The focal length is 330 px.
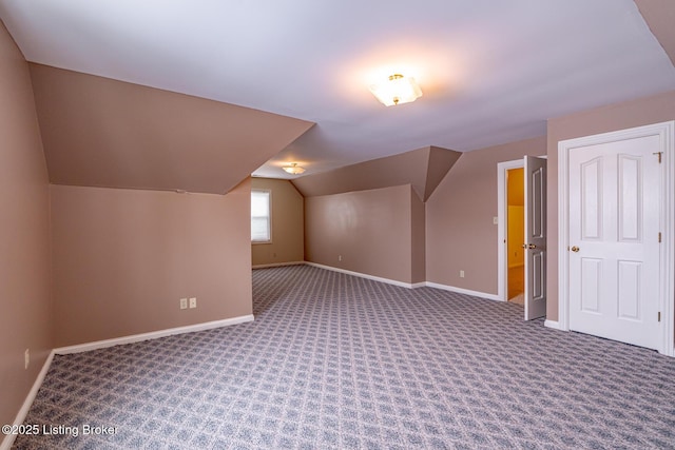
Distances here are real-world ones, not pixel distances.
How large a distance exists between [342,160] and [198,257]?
3.14 m

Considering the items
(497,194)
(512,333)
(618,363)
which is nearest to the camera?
(618,363)

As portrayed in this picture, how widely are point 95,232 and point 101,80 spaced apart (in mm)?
1550

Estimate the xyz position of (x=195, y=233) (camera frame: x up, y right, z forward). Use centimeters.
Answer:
(-10, -167, 383)

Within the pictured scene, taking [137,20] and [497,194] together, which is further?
[497,194]

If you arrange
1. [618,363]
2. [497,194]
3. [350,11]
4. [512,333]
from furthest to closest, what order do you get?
1. [497,194]
2. [512,333]
3. [618,363]
4. [350,11]

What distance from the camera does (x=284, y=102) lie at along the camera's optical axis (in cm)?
304

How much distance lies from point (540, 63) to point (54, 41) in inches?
128

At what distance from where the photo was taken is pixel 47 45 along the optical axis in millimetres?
2064

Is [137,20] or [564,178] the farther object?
[564,178]

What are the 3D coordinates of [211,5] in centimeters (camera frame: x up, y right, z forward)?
(114, -65, 169)

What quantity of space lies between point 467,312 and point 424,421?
106 inches

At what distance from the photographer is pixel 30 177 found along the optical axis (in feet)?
7.98

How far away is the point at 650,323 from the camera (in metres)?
3.10

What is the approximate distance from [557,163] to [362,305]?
3.07m

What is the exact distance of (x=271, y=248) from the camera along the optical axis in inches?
344

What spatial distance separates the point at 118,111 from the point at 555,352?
14.7ft

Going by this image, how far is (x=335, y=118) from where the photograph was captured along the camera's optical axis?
3531 mm

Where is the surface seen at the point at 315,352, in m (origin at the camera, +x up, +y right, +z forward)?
(-1.22, -0.21, 3.11)

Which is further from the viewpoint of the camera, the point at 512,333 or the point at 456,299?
the point at 456,299

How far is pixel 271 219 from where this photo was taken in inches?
343

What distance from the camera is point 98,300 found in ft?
10.8

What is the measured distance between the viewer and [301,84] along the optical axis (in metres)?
2.65
